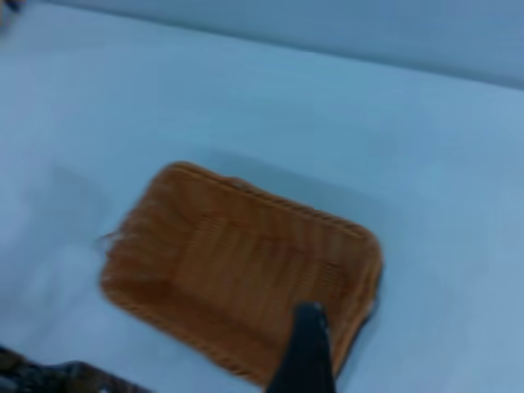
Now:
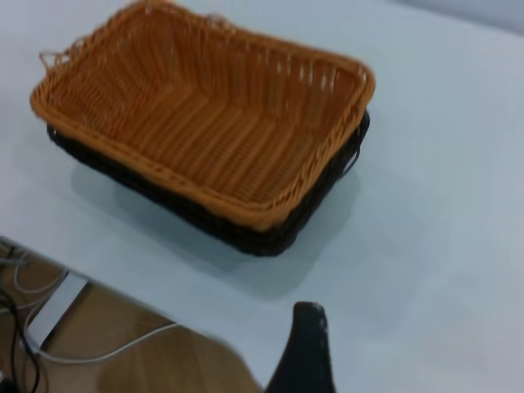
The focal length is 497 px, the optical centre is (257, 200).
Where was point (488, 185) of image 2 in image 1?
[502, 281]
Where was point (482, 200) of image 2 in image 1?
[498, 298]
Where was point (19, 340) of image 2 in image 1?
hidden
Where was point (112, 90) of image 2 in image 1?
[159, 242]
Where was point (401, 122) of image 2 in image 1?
[417, 219]
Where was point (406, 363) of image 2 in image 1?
out of view
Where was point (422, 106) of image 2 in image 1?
[436, 199]
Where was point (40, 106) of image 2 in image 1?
[108, 297]
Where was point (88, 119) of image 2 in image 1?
[145, 274]
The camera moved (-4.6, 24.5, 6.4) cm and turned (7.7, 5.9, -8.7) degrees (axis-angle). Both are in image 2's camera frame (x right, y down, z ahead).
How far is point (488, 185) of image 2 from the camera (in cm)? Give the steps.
In image 1: (502, 281)
Lens distortion: small
Corrected for the turn = (502, 281) rotated by (-7.7, -5.9, 8.7) degrees = (429, 379)
Parallax in y = 379 - 185 = 194 px
Pixels from centre = 379 - 200 = 179 px
Depth = (focal length * move down - pixels from centre * move ahead) / parallax = (497 * 24.5 - 179 * 6.4) / 194 = (12176.5 - 1145.6) / 194 = 11030.9 / 194 = 56.9 cm
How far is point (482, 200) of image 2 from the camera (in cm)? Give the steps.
In image 1: (498, 298)
Lens distortion: small
Corrected for the turn = (498, 298) rotated by (-7.7, -5.9, 8.7) degrees = (424, 396)
Parallax in y = 396 - 200 = 196 px
Pixels from centre = 396 - 200 = 196 px
Depth = (focal length * move down - pixels from centre * move ahead) / parallax = (497 * 24.5 - 196 * 6.4) / 196 = (12176.5 - 1254.4) / 196 = 10922.1 / 196 = 55.7 cm
